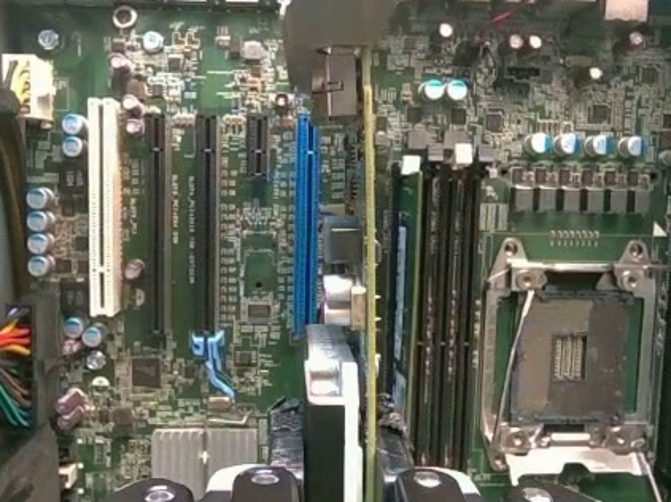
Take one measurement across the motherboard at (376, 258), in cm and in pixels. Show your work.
Real size ≈ 26.3 cm
Opposite edges: (29, 247), (660, 268)
Size in the image = sqrt((660 - 29)^2 + (268 - 247)^2) = 631 px
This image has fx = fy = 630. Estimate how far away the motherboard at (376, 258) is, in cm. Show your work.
Distance = focal length * real size / size in the image = 630 * 26.3 / 631 = 26.3 cm
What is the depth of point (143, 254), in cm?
26.1
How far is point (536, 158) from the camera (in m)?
0.27
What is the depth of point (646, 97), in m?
0.27
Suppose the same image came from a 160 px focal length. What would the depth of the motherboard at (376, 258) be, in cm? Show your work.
Distance = focal length * real size / size in the image = 160 * 26.3 / 631 = 6.7 cm
